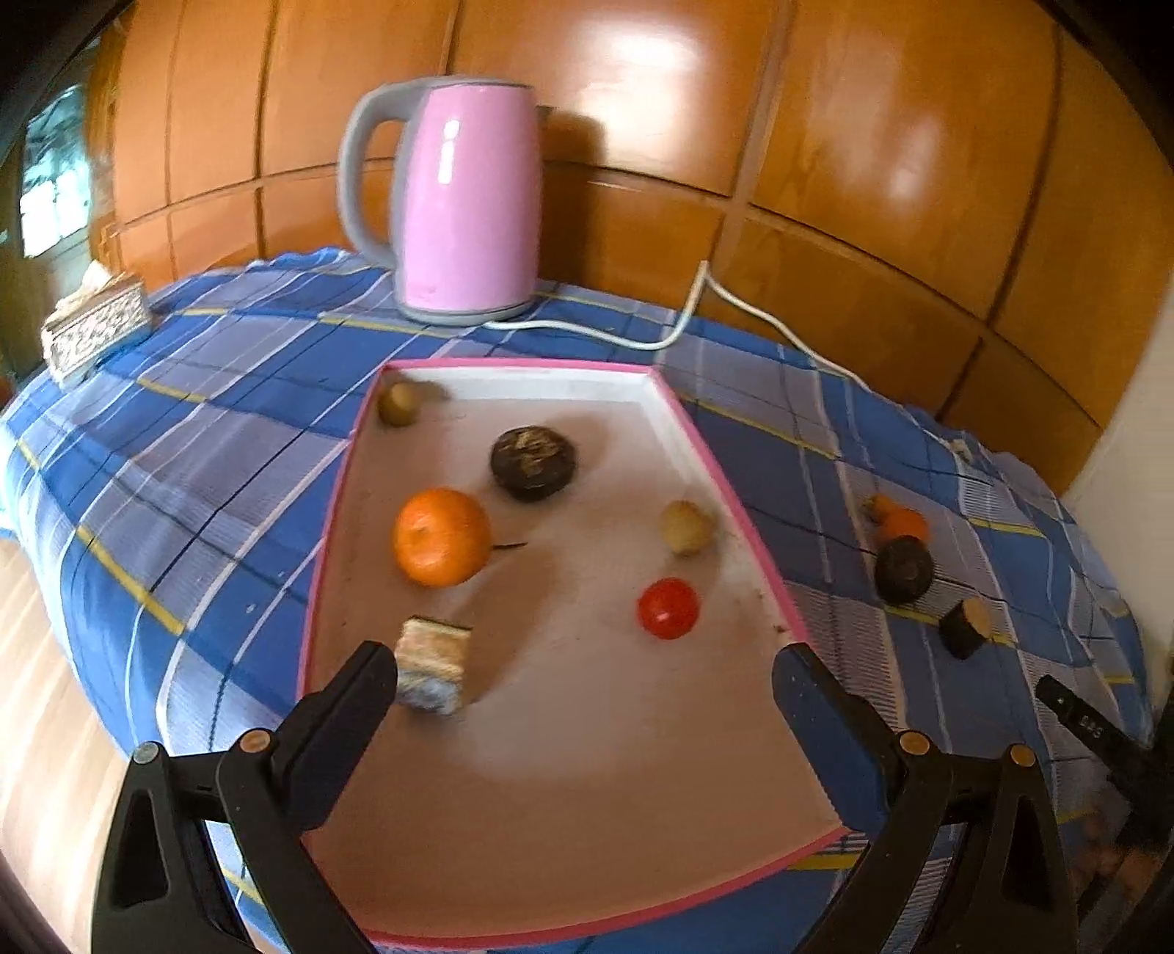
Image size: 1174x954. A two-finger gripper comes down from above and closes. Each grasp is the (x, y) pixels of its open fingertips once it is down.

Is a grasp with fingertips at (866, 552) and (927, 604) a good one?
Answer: Yes

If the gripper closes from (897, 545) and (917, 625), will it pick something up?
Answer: No

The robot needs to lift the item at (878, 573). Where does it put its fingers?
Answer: [[866, 543], [927, 613]]

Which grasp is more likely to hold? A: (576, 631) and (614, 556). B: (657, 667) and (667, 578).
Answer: B

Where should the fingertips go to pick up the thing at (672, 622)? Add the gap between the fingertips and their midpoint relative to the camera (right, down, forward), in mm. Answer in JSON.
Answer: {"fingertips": [[614, 594], [710, 645]], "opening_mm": 48, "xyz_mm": [34, 47, 188]}

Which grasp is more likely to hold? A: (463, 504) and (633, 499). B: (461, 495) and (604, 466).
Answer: B

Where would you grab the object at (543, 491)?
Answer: [[450, 479], [613, 477]]

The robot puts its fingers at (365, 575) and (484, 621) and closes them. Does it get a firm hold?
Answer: No

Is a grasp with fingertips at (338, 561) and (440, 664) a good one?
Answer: No

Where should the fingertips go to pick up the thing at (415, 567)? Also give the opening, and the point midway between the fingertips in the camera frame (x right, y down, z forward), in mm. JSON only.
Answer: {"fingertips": [[376, 569], [514, 551]], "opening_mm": 62, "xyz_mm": [-60, 22, 189]}

